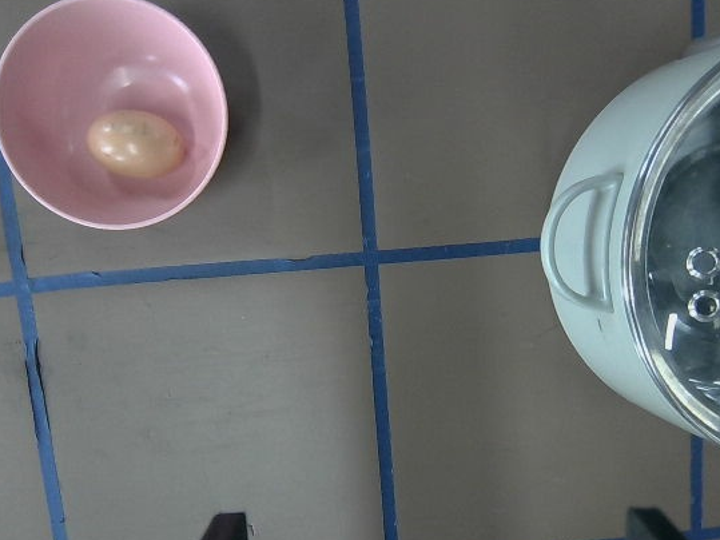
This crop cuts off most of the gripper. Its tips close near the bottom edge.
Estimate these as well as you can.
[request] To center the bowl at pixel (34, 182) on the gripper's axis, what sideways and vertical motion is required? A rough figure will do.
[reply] Left by 22 cm; up by 11 cm
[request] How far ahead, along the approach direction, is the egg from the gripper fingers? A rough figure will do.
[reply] Approximately 25 cm
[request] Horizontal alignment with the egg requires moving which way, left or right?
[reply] Left
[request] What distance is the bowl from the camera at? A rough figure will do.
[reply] Approximately 36 cm
